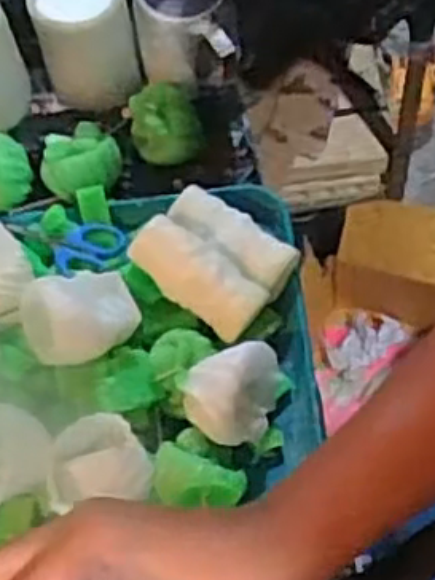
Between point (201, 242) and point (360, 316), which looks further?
point (360, 316)

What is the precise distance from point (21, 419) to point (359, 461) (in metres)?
0.389

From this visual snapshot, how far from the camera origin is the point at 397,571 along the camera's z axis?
48.2cm

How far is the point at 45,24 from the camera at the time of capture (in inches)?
33.40

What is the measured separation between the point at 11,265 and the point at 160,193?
172mm

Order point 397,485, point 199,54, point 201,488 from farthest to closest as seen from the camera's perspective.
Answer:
point 199,54
point 201,488
point 397,485

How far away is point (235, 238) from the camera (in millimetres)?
797

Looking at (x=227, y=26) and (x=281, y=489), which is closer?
(x=281, y=489)

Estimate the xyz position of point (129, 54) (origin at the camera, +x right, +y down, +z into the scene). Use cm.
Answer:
(-7.6, -20.4, 86.0)

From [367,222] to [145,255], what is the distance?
651 mm

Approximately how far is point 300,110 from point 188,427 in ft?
2.134

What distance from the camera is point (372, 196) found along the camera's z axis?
134.4 cm

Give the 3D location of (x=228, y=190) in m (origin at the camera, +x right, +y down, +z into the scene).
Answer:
(0.010, -0.086, 0.847)

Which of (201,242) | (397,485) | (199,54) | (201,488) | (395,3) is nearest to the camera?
(397,485)

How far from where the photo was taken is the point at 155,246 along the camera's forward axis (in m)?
0.760

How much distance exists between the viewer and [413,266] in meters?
1.378

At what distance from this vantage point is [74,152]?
841 mm

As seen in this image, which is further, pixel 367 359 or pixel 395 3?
pixel 367 359

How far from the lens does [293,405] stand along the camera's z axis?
0.779 metres

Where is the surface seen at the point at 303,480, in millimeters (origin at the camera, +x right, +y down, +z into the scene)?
(38, 85, 418)

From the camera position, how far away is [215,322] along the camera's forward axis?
2.511ft

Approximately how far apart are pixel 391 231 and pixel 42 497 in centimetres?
78.5

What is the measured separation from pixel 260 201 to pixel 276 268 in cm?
8.7
